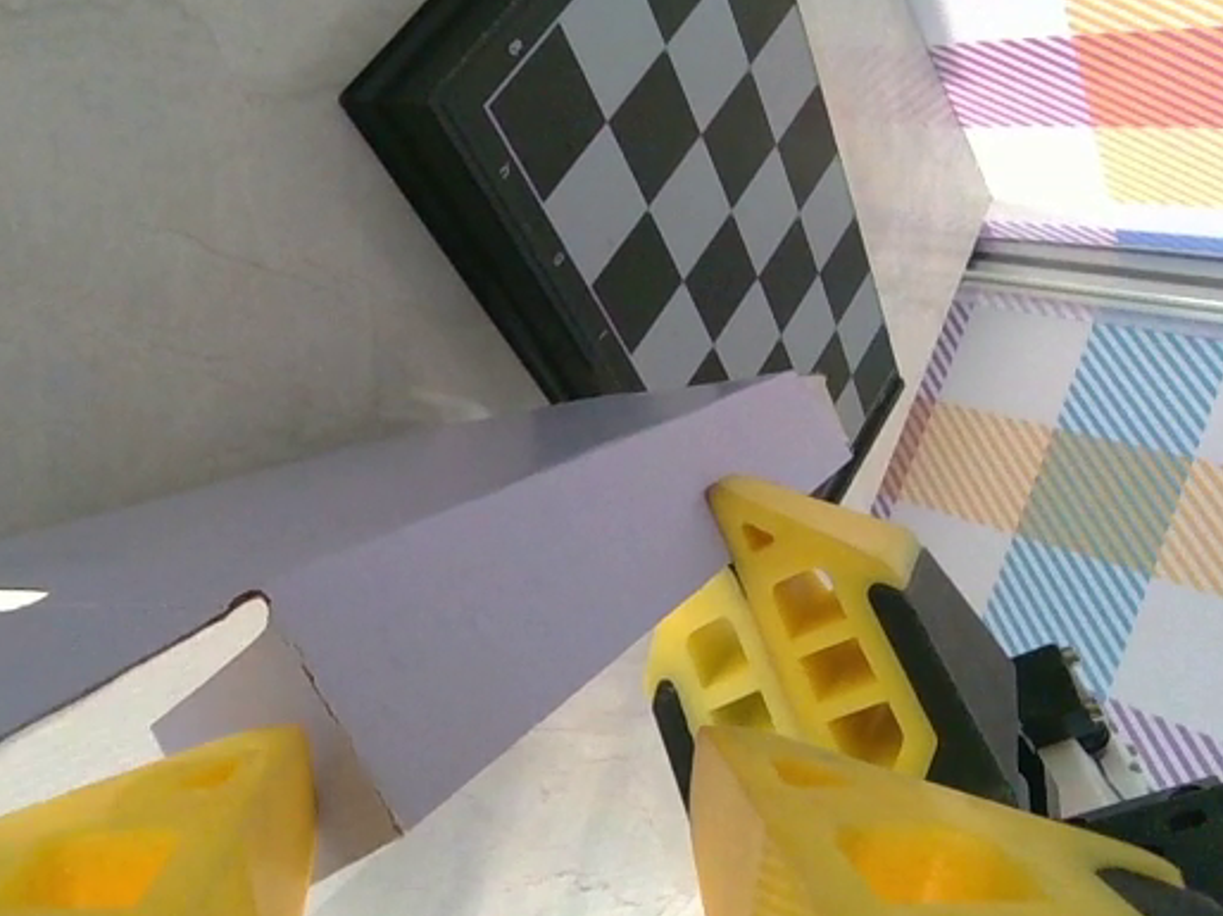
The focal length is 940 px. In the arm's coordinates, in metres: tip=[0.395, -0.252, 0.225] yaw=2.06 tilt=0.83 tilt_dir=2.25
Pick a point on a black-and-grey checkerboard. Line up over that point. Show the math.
Black-and-grey checkerboard: pixel (612, 146)
Going straight down, the gripper lands at: (431, 731)
Error right in the image ≈ 0.217 m
Error up in the image ≈ 0.054 m
Image right, in the arm's axes = (cos(yaw), sin(yaw)) = (cos(2.06), sin(2.06)) = (-0.470, 0.883)
Image up, in the arm's axes = (-sin(yaw), cos(yaw)) = (-0.883, -0.470)
Move = error right * image right + error up * image up = 0.217 * (-0.470, 0.883) + 0.054 * (-0.883, -0.470) = (-0.150, 0.166) m
New position = tip + move = (0.395, -0.252) + (-0.150, 0.166) = (0.245, -0.086) m
Length of the move = sqrt((-0.150)^2 + 0.166^2) = 0.224 m
Lined up before moving (within 0.02 m)? 0.224 >= 0.02, so no
